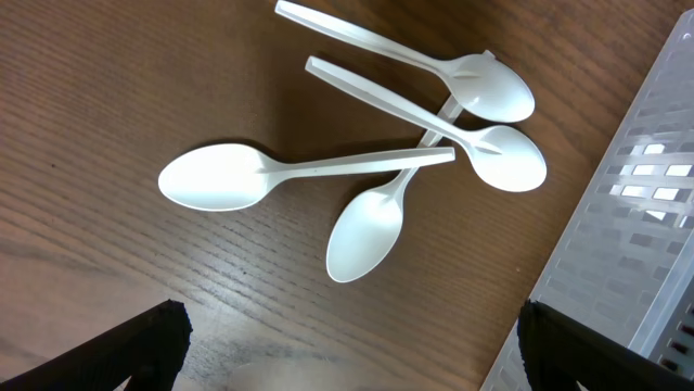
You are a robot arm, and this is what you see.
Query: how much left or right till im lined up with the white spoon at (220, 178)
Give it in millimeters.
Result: 71 millimeters left
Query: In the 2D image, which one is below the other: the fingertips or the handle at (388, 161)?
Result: The fingertips
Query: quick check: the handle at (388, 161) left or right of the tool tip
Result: Right
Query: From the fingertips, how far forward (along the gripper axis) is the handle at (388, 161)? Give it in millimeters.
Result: 124 millimeters
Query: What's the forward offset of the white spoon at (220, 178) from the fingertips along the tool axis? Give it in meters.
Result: 0.110 meters
